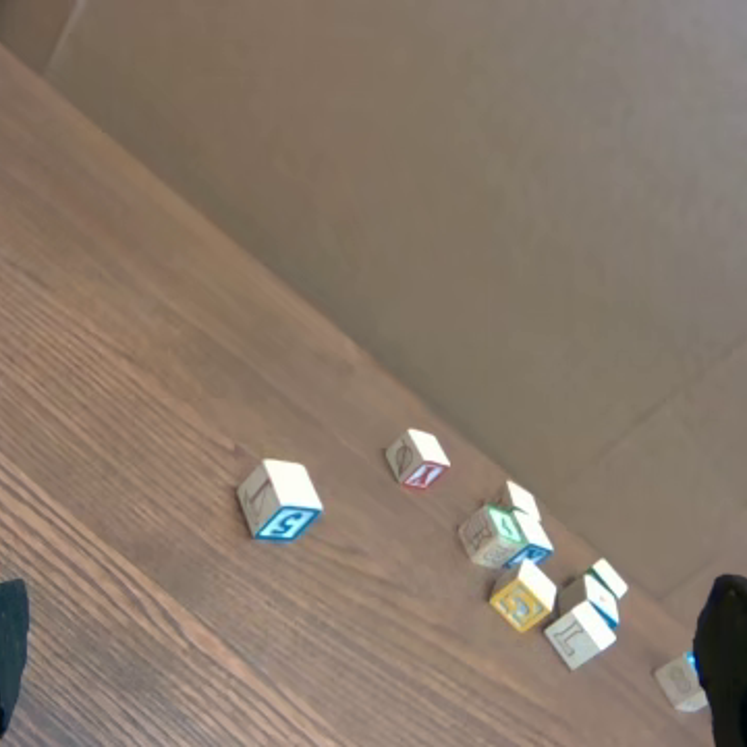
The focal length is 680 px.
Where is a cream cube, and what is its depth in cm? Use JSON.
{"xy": [277, 494], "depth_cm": 34.7}
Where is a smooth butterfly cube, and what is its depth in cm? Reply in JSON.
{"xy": [526, 590], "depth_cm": 44.4}
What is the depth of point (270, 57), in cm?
60.4
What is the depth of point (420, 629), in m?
0.387
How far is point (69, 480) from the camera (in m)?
0.308
